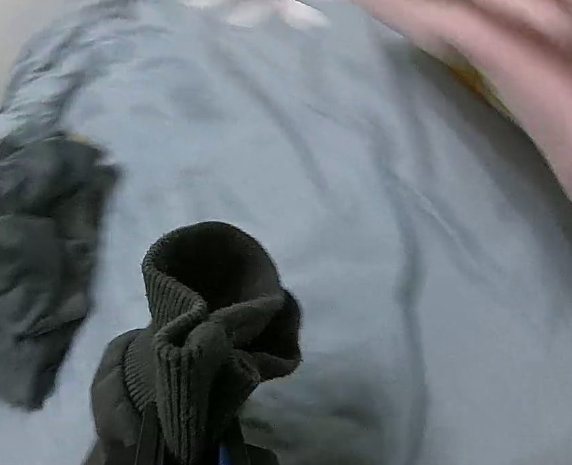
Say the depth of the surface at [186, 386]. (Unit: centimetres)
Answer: Looks like 8.5 centimetres.
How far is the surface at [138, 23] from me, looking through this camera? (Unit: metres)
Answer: It's about 0.642 metres away.
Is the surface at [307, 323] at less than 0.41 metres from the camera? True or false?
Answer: True.
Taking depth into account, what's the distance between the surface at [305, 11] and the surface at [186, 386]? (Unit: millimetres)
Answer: 386 millimetres or so.
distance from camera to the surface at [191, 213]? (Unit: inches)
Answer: The camera is 13.0 inches from the surface at [191, 213].
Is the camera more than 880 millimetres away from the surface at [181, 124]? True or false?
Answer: False.
